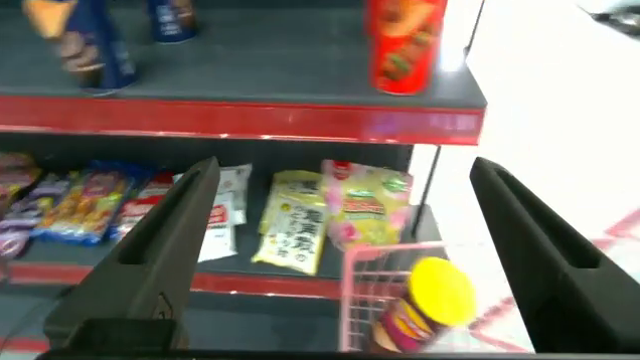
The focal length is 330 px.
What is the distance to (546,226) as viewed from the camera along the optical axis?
90 millimetres

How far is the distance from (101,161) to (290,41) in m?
0.652

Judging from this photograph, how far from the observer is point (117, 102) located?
370 mm

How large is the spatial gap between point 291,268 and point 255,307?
0.412m

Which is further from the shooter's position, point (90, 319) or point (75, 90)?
point (75, 90)

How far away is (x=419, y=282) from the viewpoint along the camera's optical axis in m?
0.327

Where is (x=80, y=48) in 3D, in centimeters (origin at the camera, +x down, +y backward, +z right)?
(-13.3, -33.3, -24.2)

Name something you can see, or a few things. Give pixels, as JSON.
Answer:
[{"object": "pink cart", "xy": [384, 276]}]

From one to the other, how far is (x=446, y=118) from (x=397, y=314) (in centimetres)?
22.1

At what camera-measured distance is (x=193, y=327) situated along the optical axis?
969 mm

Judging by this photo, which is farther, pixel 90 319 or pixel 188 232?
pixel 188 232

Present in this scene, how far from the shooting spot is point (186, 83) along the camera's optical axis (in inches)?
15.26

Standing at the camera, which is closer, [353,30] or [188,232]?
[188,232]

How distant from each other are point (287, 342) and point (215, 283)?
36.7 cm

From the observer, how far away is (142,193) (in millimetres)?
792

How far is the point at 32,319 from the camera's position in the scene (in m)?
1.001

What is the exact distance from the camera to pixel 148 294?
0.072 meters

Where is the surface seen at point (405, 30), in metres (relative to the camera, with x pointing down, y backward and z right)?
(-0.144, -0.320, 0.082)
